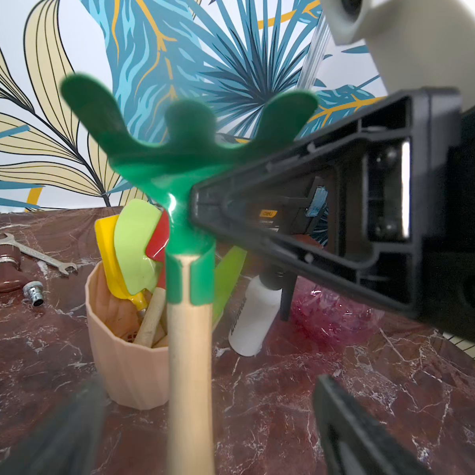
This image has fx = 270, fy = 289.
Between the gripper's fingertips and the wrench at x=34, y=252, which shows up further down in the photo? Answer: The gripper's fingertips.
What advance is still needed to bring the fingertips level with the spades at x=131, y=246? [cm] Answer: 20 centimeters.
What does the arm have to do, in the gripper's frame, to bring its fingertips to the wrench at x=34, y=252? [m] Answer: Left 0.28 meters / down 0.13 meters / forward 0.31 meters.
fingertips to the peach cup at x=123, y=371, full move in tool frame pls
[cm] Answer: Left 7 centimeters / down 12 centimeters / forward 10 centimeters.
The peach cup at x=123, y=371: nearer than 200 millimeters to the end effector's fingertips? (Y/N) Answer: Y.
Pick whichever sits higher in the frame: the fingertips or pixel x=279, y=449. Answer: The fingertips.
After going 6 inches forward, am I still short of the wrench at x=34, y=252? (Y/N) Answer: Y.
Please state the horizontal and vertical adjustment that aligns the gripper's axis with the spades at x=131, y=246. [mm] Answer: Left 85 millimeters / down 56 millimeters.
